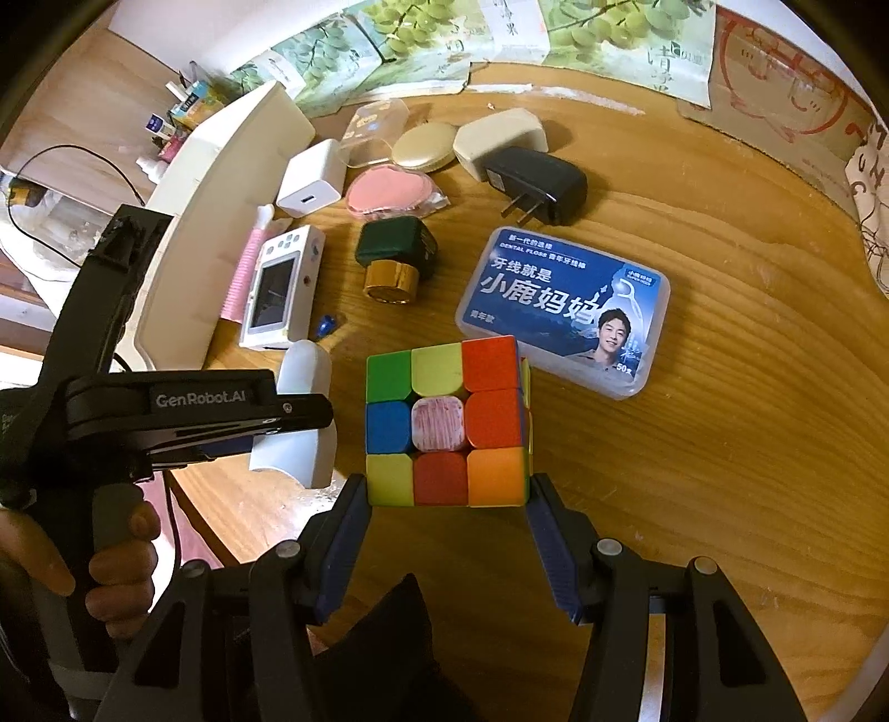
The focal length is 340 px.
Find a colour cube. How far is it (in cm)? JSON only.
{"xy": [445, 412], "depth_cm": 10.9}
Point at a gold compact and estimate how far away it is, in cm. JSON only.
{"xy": [424, 149], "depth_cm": 19.9}
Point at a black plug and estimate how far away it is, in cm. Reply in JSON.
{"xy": [548, 186], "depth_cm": 15.5}
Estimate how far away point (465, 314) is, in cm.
15.1
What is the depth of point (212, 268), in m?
0.241
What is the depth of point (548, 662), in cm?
14.4
